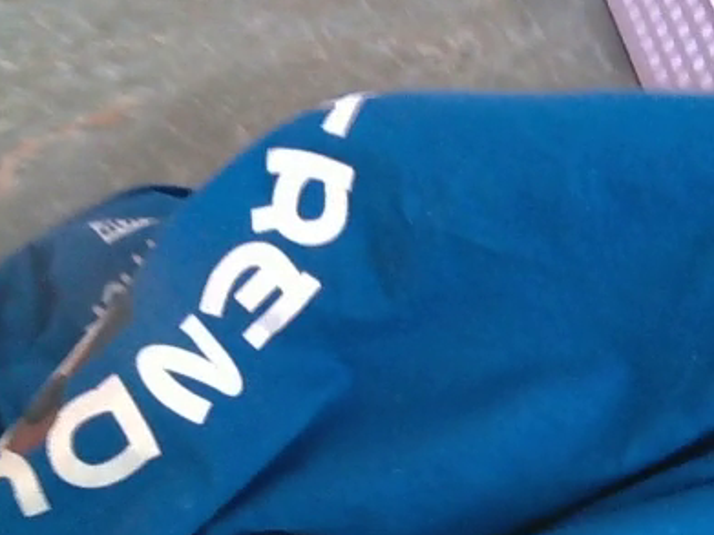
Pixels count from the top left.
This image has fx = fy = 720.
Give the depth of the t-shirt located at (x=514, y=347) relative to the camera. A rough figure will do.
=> 0.20 m
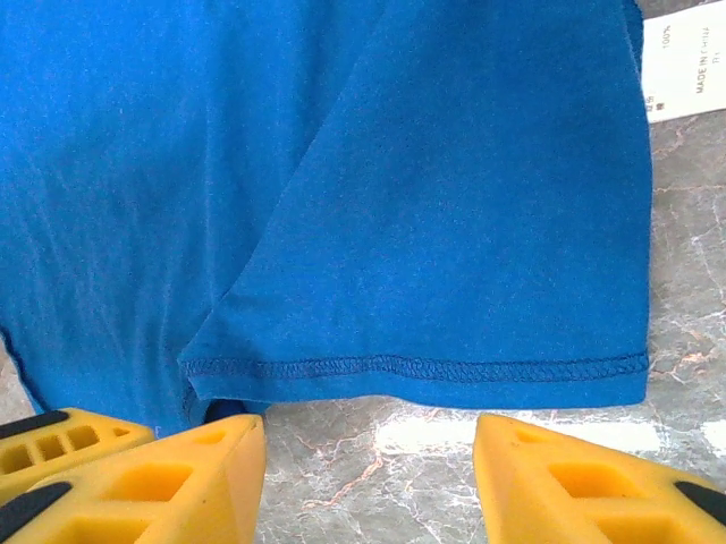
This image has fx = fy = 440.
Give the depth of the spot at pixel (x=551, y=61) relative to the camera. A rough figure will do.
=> 0.15 m
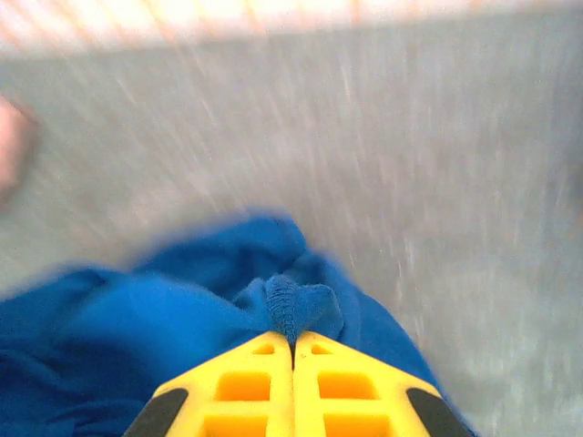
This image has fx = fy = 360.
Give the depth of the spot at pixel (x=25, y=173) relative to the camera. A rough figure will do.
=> 0.47 m
